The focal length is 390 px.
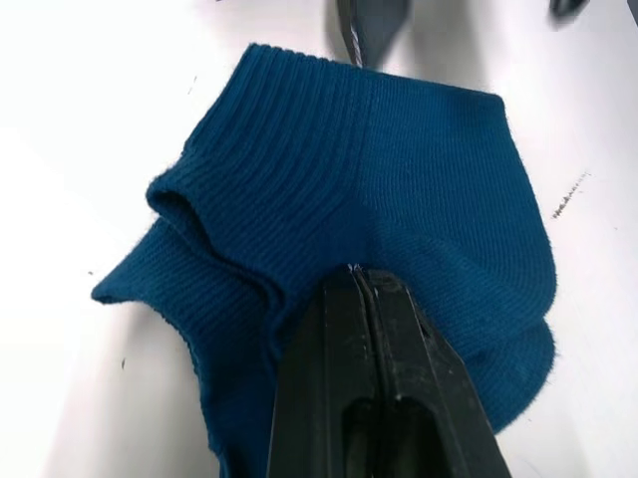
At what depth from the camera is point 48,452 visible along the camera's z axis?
0.097m

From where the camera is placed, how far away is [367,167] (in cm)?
10.6

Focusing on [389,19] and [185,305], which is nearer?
[185,305]

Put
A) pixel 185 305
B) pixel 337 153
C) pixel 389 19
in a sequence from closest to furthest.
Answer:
pixel 185 305, pixel 337 153, pixel 389 19

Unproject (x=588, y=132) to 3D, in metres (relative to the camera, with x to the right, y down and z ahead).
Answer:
(0.094, -0.037, 0.136)

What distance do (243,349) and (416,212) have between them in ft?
0.181

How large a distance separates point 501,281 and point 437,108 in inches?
2.22

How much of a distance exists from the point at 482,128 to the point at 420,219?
0.132 feet

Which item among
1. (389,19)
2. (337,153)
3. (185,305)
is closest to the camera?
(185,305)

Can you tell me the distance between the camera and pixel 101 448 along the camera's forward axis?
9.7 cm

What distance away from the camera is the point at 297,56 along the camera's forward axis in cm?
10.7

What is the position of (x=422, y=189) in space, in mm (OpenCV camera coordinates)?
(28, -13, 107)

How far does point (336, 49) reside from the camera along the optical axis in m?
0.151

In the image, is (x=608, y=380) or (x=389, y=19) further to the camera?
(x=389, y=19)

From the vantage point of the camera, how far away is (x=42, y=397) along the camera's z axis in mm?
102

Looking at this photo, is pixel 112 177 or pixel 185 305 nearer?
pixel 185 305

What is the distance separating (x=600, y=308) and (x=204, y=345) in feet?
0.347

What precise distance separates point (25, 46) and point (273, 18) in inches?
4.19

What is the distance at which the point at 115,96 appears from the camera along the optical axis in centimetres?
14.8

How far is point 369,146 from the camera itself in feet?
0.355

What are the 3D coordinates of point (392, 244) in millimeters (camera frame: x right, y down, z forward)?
(18, 2, 98)

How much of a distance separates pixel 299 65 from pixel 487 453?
0.098m

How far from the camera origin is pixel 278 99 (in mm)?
102
